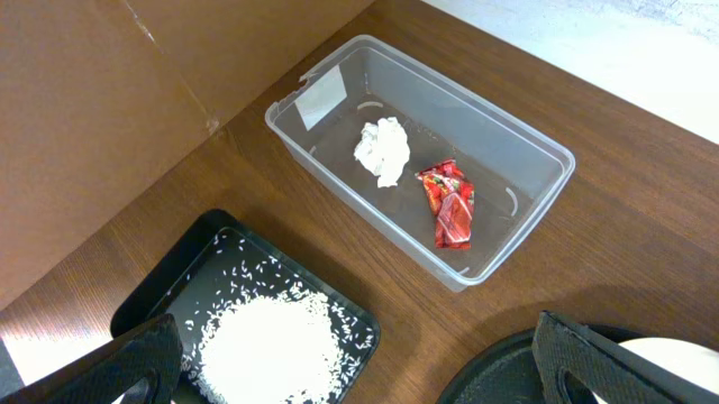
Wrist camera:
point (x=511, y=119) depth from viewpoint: 40.4 cm.
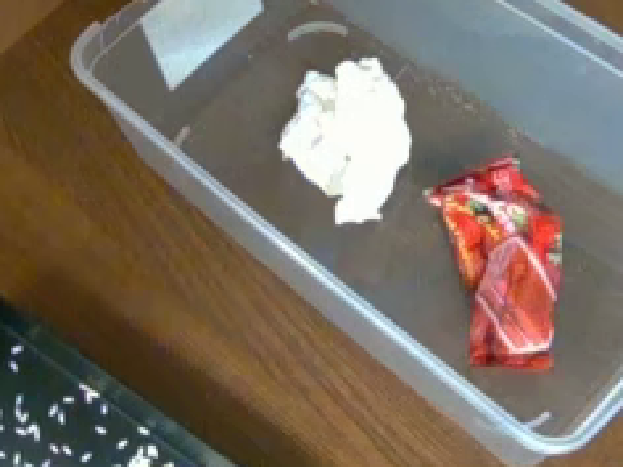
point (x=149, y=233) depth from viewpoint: 50.1 cm.
